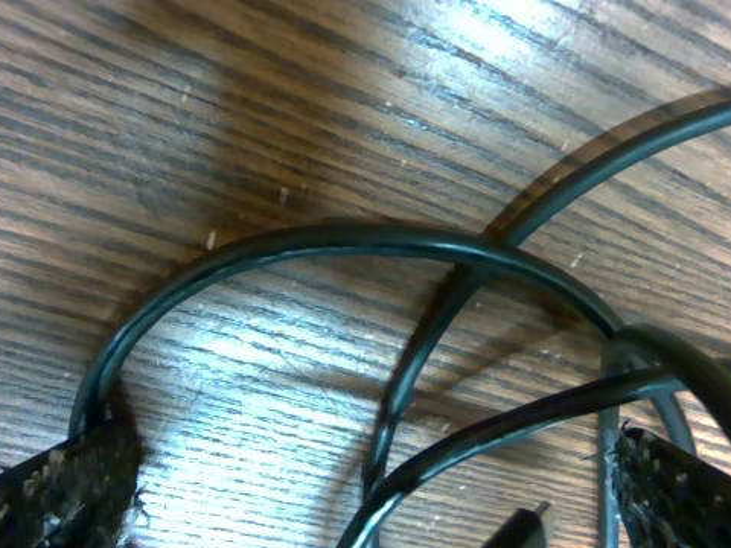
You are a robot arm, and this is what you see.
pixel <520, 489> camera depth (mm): 111
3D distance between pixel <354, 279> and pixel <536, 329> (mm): 37
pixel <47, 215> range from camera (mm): 79
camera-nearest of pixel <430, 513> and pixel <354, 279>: pixel <354, 279>
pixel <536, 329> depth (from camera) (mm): 95
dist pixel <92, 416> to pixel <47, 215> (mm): 38
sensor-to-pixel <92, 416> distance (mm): 92
